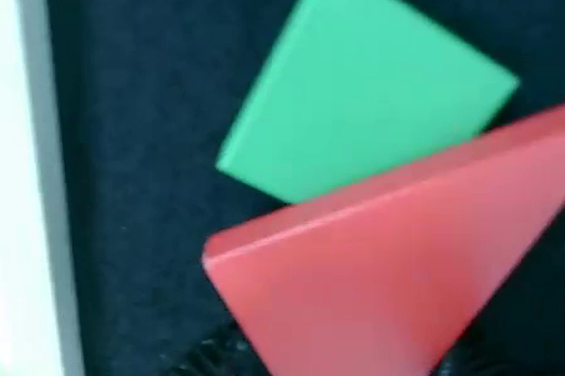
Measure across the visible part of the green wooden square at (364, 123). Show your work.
True size ≈ 3.1 cm
Opposite edges: (330, 189), (422, 15)
Size in the image = √((422 − 330)² + (189 − 15)²) = 197 px
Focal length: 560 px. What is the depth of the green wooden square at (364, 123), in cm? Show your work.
Depth = focal length × true size / size in the image = 560 × 3.1 / 197 = 8.8 cm
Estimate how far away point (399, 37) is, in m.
0.087
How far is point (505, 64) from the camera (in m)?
0.097
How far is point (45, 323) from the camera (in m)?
0.113
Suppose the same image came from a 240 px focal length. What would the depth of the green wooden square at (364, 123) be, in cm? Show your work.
Depth = focal length × true size / size in the image = 240 × 3.1 / 197 = 3.8 cm
